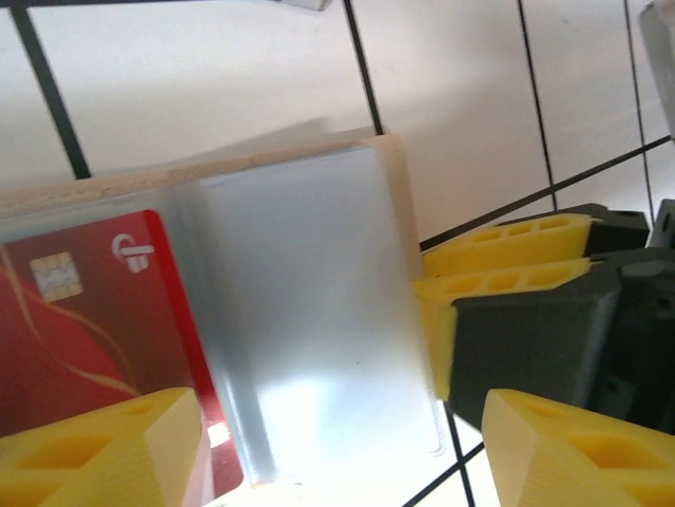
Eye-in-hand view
the red chip card at (75, 338) camera range	10.3 cm
camera range to point (227, 275)	12.2 cm
point (95, 369) z distance from camera	10.6 cm
